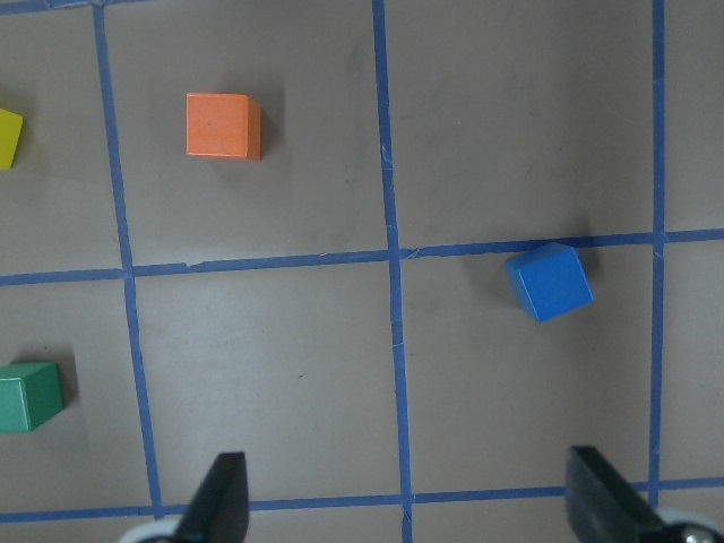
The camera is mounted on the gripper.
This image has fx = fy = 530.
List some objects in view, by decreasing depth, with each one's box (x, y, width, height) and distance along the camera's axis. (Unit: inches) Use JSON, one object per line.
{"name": "green cube", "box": [0, 362, 62, 71], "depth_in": 18.0}
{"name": "yellow cube", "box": [0, 109, 23, 61], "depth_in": 17.8}
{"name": "blue cube", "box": [506, 243, 88, 78], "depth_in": 16.8}
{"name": "orange cube", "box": [187, 93, 74, 68], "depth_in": 16.4}

